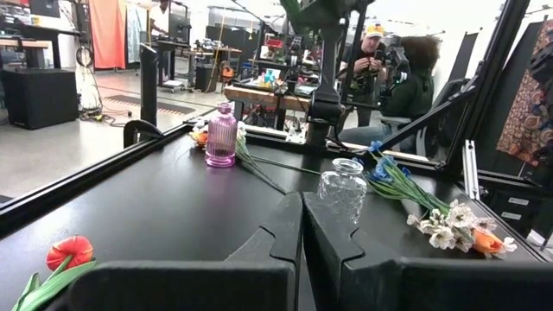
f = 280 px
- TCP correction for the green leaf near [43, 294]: 21.1 centimetres to the left / 13.5 centimetres down
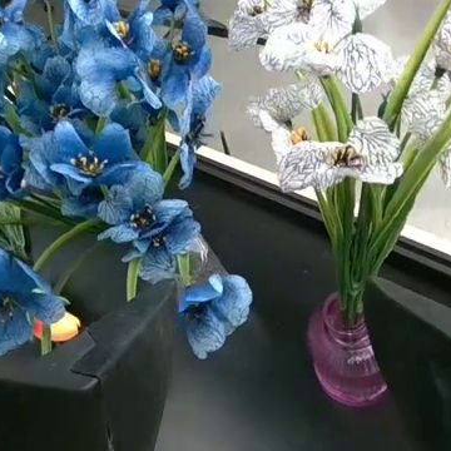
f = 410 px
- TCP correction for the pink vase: 5.5 centimetres to the right / 11.4 centimetres down
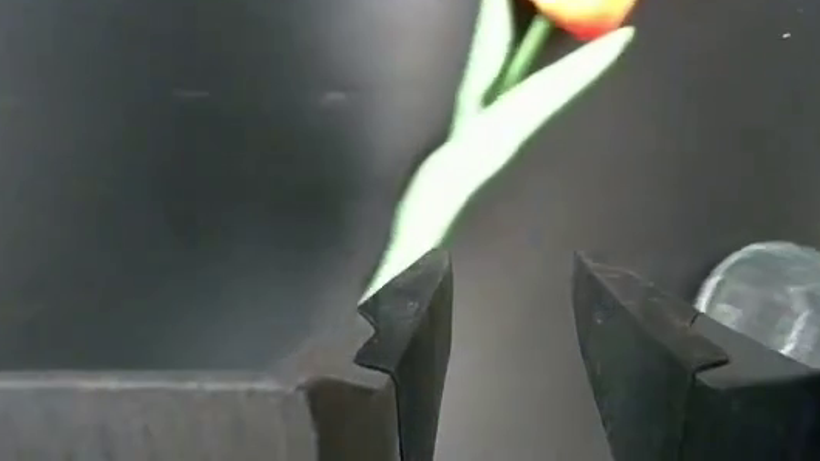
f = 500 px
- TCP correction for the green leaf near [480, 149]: 0.8 centimetres to the left / 1.5 centimetres up
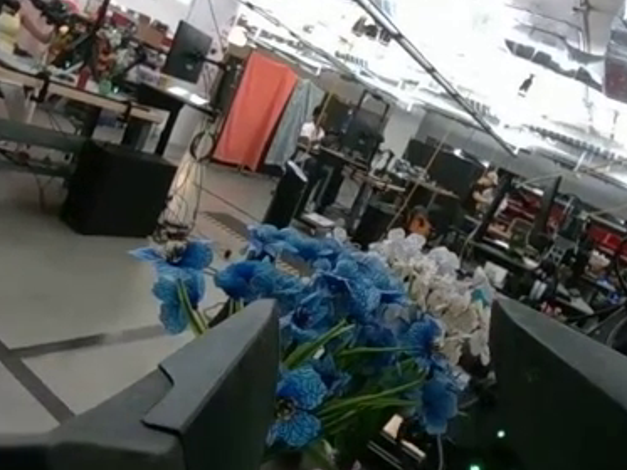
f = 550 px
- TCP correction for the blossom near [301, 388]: 2.5 centimetres to the left / 6.9 centimetres down
